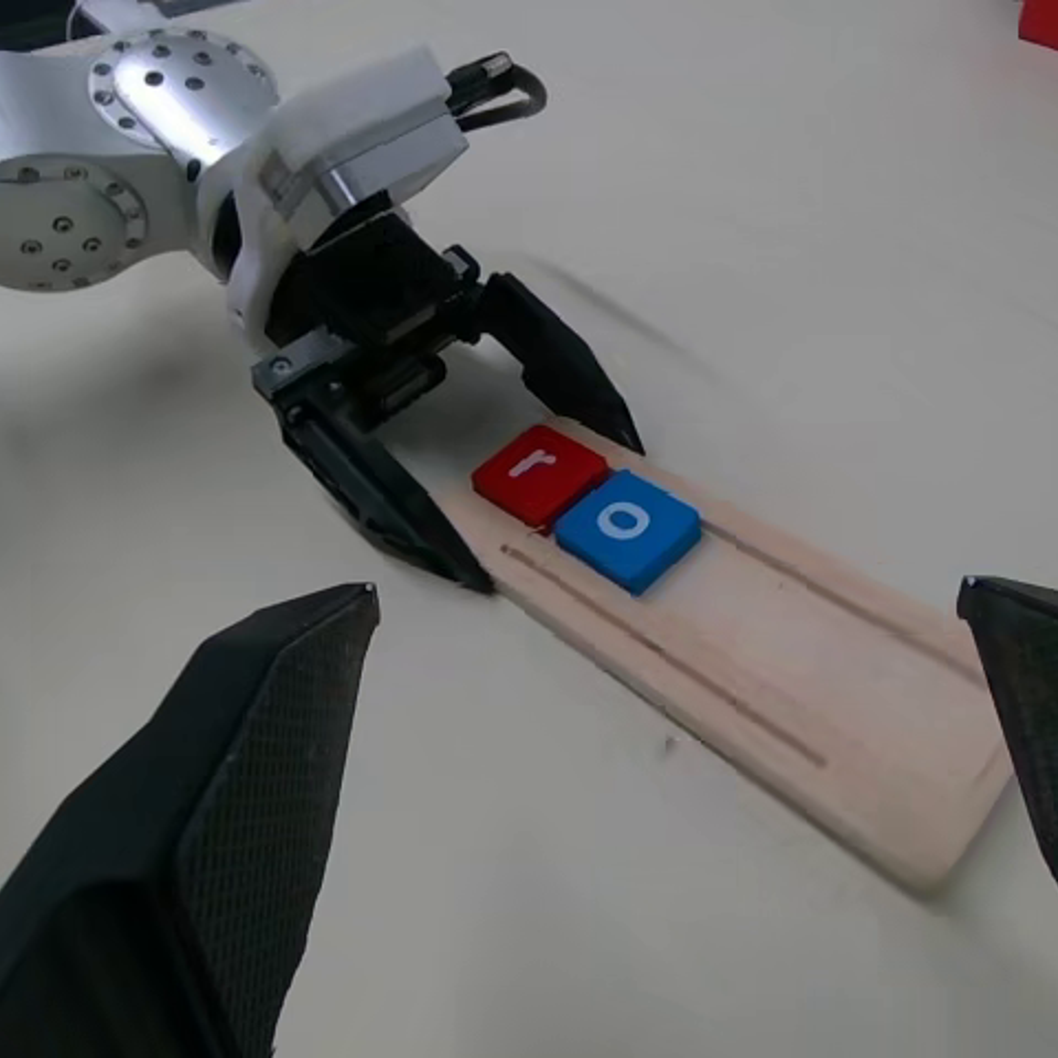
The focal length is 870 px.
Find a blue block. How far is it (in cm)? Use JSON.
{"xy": [627, 530], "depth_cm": 24.5}
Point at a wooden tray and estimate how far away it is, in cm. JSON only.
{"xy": [838, 688], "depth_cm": 21.9}
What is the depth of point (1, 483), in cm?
28.4
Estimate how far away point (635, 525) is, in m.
0.246
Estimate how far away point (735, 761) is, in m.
0.210
